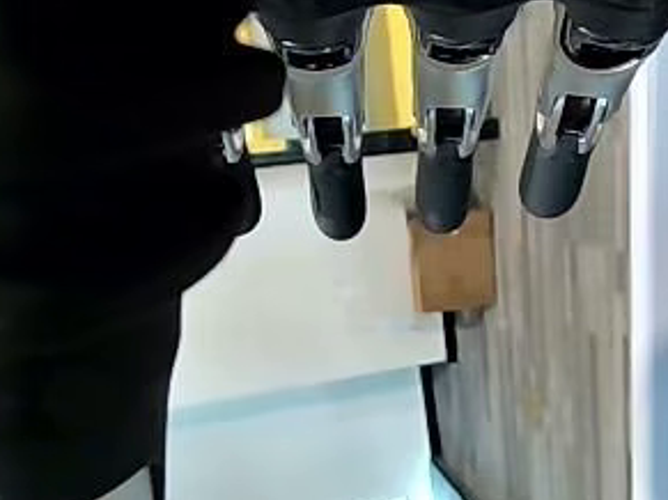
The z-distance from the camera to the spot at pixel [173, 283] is 65 mm.
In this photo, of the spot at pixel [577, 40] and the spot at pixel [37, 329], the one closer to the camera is the spot at pixel [37, 329].
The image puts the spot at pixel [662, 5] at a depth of 99 mm.
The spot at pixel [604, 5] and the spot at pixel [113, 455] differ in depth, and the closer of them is the spot at pixel [113, 455].
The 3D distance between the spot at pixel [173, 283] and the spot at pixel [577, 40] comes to 90 mm.
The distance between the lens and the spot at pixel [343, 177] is 181 mm.
